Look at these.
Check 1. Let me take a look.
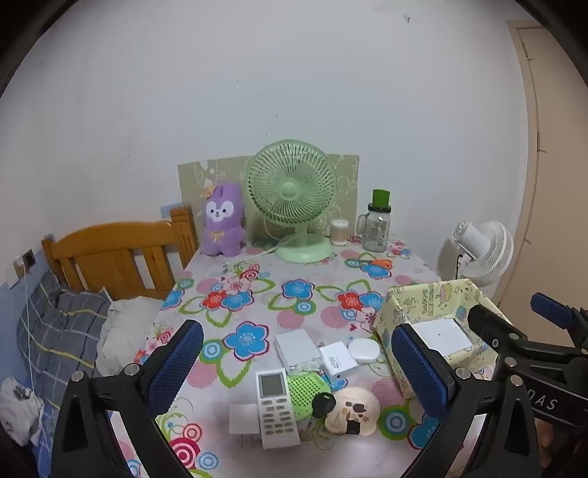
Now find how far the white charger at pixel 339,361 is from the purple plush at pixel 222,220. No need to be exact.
roughly 496 mm
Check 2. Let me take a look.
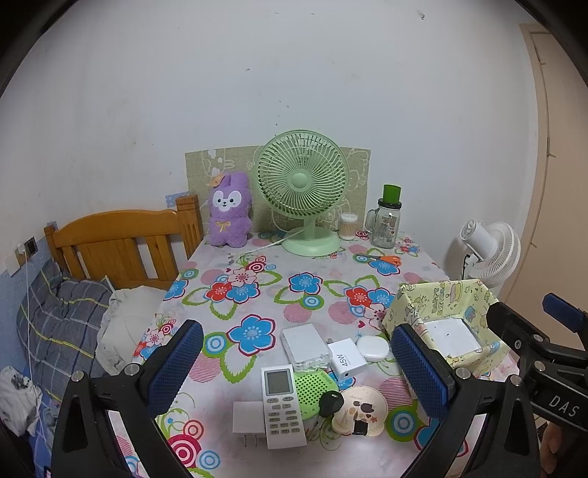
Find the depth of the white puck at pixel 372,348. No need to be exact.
The camera is 316 mm from the white puck at pixel 372,348.
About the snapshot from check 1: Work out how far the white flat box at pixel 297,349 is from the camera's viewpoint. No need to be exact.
Looks like 317 mm.
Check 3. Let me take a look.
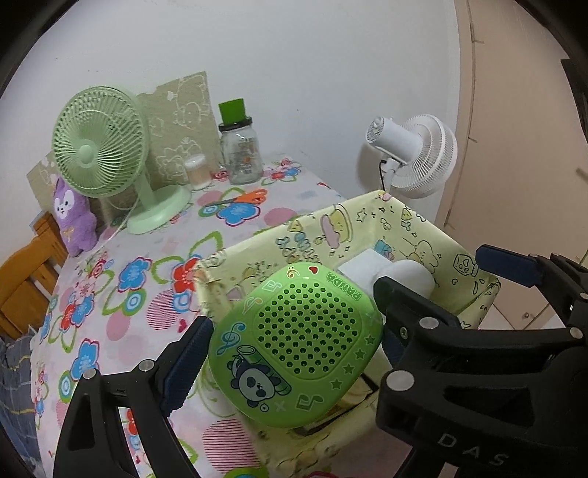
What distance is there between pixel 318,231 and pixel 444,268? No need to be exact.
Roughly 118 mm in a straight line.
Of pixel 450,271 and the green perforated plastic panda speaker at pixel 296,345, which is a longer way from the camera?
pixel 450,271
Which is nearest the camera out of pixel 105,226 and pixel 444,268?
It's pixel 444,268.
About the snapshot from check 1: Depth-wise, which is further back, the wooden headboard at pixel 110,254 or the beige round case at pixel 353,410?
The wooden headboard is more distant.
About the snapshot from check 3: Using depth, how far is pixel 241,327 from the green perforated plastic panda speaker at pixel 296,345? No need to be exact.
It's about 29 mm.
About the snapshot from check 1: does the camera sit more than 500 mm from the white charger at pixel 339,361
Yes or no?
No.
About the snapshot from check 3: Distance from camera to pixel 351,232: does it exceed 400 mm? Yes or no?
No.
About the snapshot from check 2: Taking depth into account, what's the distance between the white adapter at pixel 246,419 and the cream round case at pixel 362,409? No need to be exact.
That's roughly 146 mm.
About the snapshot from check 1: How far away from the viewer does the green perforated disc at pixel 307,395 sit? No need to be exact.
271 mm or so.
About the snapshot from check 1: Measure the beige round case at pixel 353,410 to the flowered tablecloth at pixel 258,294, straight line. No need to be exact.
Around 324 mm.
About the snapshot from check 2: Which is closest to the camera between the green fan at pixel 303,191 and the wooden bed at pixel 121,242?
the green fan
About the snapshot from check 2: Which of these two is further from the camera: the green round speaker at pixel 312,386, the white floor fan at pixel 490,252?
the white floor fan
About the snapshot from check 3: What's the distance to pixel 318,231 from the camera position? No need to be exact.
199 mm or so.
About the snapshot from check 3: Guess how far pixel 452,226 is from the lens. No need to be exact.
Around 1040 mm.
